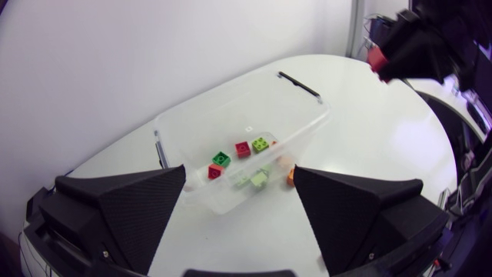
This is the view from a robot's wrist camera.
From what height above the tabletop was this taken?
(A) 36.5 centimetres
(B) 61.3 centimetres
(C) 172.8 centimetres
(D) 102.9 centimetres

(A) 36.5 centimetres

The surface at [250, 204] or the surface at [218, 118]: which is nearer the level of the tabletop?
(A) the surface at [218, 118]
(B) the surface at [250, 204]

(B) the surface at [250, 204]

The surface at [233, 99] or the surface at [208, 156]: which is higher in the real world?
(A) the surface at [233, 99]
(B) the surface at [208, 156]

(A) the surface at [233, 99]

